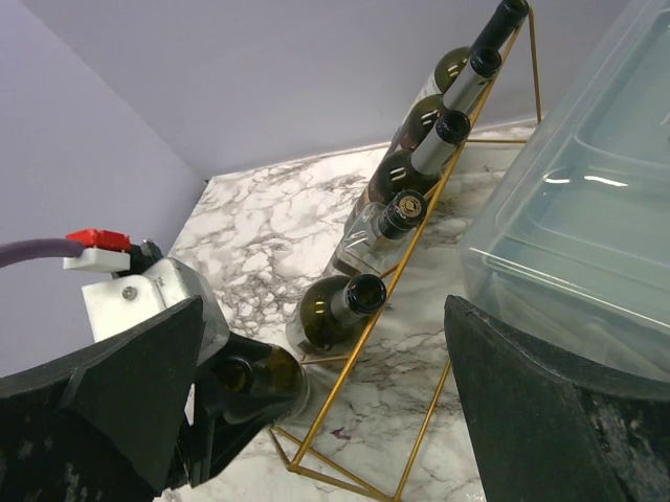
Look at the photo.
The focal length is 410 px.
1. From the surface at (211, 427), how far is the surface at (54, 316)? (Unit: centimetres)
~66.7 cm
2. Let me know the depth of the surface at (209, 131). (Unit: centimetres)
~87.9 cm
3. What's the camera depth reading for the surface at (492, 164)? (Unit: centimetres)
~61.8 cm
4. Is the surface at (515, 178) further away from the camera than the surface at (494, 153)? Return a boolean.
False
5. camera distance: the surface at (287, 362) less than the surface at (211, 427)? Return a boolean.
False
